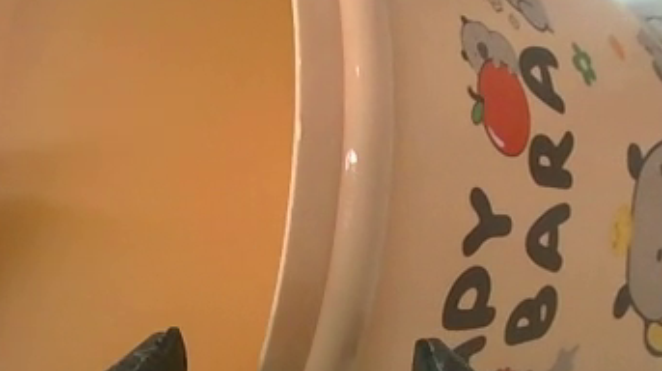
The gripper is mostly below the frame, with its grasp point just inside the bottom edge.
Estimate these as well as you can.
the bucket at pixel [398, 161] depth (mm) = 151
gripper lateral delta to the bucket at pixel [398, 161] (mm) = 21 to the right
